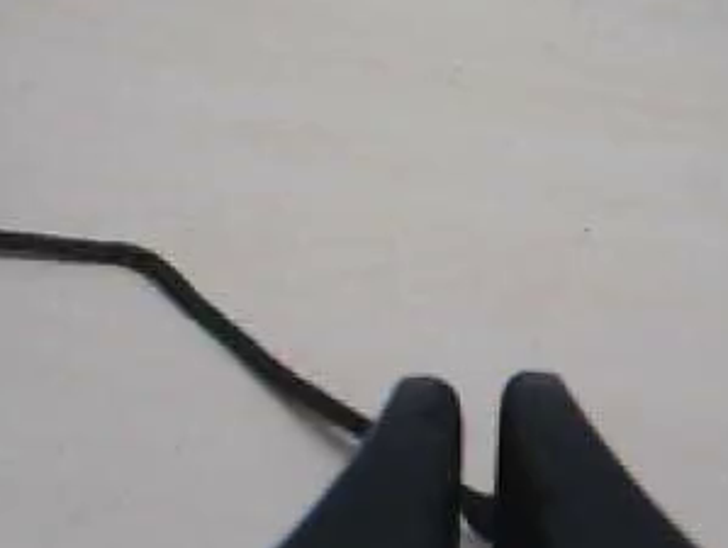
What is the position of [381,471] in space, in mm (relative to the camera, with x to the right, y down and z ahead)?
(1, 15, 95)

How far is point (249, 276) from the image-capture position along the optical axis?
43.1cm

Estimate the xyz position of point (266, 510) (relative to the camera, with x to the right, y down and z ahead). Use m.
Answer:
(-0.027, 0.067, 0.352)

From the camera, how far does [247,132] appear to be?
19.77 inches

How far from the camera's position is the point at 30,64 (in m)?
0.52

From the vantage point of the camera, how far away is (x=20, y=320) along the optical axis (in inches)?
15.74

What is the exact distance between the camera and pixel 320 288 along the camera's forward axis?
1.412ft

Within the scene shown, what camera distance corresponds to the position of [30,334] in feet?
1.30

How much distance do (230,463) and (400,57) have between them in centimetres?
26.7

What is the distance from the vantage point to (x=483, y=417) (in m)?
0.39

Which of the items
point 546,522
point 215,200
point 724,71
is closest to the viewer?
point 546,522

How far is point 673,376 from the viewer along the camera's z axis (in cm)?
41.9

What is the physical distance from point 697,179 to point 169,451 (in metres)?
0.28

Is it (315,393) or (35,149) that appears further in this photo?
(35,149)

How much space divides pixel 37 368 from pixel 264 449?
7.6 centimetres

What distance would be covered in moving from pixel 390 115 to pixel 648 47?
0.566ft

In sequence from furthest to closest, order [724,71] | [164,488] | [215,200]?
[724,71] > [215,200] > [164,488]

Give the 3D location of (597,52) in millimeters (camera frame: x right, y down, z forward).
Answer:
(120, -114, 605)

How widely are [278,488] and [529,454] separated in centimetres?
26.7

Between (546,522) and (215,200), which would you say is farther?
(215,200)

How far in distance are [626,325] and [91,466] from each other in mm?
195

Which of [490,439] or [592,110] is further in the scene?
[592,110]

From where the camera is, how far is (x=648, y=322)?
0.44 meters
